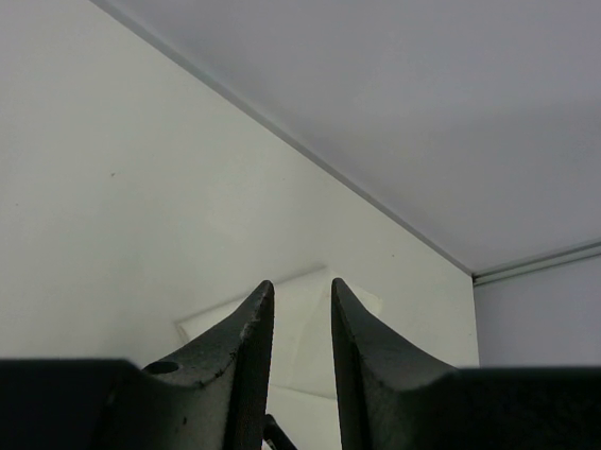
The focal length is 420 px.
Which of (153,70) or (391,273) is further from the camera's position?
(391,273)

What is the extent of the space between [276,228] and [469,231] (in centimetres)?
46.8

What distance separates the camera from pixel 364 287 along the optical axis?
0.68 meters

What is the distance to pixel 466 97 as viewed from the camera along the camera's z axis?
0.58m

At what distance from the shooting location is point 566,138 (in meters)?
0.62

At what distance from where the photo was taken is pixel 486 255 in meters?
0.92

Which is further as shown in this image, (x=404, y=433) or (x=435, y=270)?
(x=435, y=270)

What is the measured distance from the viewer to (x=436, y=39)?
1.710ft

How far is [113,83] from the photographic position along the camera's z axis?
1.612 feet

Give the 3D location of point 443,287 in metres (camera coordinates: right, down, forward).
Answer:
(0.294, 0.128, 0.850)

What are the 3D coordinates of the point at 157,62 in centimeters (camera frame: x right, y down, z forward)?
(-18.6, -21.3, 54.7)

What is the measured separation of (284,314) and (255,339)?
0.46 metres

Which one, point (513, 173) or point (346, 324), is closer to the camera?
point (346, 324)

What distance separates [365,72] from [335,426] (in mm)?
477

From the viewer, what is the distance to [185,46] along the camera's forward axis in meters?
0.57

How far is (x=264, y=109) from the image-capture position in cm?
65.0

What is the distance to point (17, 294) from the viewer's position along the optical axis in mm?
356

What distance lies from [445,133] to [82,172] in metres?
0.51

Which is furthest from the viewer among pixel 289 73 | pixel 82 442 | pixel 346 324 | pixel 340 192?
pixel 340 192

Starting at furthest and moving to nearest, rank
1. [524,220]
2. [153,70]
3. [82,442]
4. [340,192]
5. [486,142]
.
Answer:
1. [524,220]
2. [340,192]
3. [486,142]
4. [153,70]
5. [82,442]

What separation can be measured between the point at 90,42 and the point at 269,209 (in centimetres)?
29.6

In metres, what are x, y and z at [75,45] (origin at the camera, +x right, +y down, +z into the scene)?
(-0.256, -0.205, 0.477)

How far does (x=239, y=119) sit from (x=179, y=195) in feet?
0.57
